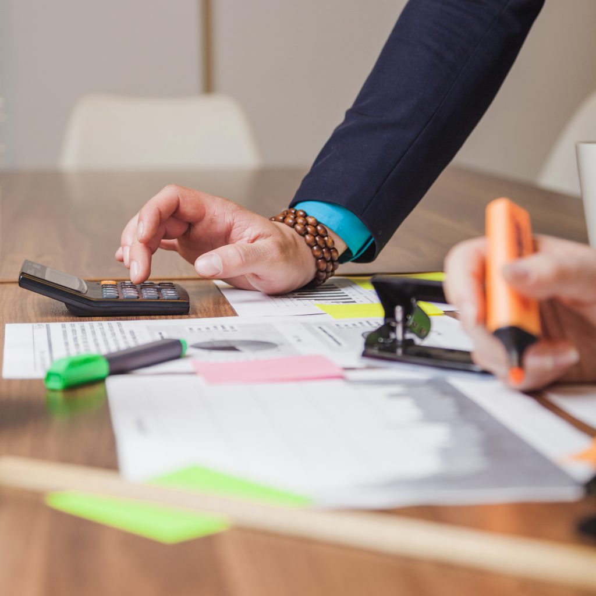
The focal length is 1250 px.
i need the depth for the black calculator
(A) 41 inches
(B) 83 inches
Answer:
A
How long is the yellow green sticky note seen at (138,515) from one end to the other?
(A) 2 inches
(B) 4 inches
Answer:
B
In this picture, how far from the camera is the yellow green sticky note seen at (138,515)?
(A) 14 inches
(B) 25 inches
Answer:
B
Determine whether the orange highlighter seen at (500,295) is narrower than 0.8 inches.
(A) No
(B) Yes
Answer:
A
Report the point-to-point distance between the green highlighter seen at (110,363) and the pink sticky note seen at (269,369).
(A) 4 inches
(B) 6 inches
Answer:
A
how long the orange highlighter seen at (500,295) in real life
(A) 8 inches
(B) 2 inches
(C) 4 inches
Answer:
C
